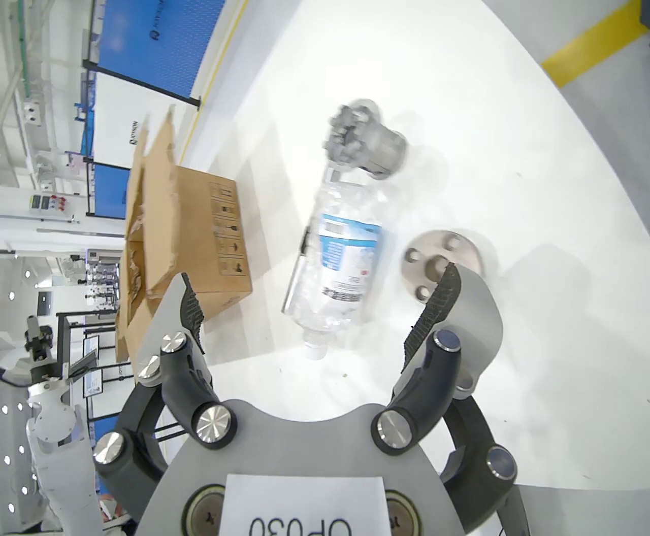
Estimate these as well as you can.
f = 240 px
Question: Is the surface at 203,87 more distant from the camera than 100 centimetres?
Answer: yes

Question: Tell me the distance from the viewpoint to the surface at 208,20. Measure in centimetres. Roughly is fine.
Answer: 215 centimetres

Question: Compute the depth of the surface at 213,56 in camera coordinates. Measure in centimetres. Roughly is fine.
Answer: 248 centimetres

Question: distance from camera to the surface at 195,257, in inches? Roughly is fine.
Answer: 16 inches

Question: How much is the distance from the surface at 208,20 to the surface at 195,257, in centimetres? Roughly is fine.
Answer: 298 centimetres

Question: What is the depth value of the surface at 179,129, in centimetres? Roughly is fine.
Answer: 309 centimetres

